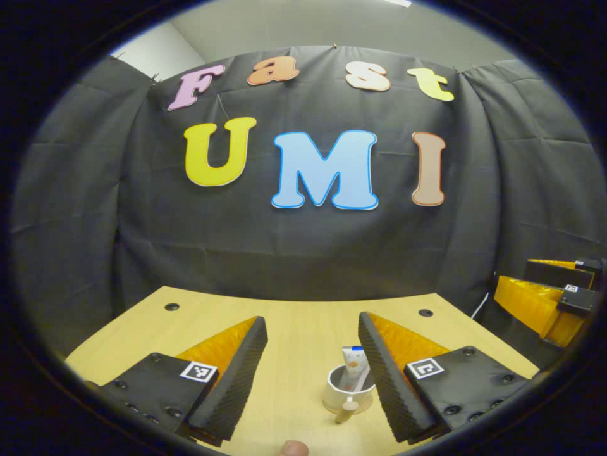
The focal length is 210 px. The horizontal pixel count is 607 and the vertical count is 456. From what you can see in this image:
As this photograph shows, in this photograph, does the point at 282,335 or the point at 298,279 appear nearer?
the point at 282,335

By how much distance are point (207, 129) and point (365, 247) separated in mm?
774

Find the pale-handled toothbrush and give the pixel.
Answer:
(348,410)

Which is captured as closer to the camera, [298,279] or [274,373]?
[274,373]

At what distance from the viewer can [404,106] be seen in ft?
1.876

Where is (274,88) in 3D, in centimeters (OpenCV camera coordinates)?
(-11.3, -57.6, 56.9)

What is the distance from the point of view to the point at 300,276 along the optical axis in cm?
73.2

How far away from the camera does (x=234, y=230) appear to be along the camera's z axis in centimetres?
69.3

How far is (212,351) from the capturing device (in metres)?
0.082

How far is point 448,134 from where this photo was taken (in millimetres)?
592

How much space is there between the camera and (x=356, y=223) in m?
0.687

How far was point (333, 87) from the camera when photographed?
56.7 cm

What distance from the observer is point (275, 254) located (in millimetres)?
714

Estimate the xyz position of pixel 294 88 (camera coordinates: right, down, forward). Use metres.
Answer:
(-0.037, -0.576, 0.570)

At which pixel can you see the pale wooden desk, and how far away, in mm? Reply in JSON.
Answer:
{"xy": [299, 316], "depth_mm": 635}

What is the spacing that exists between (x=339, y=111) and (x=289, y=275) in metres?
0.699

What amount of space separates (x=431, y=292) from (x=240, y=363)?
0.992 m

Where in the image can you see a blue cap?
[357,349]

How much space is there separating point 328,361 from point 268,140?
2.547 ft

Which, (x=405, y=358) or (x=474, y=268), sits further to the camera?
(x=474, y=268)
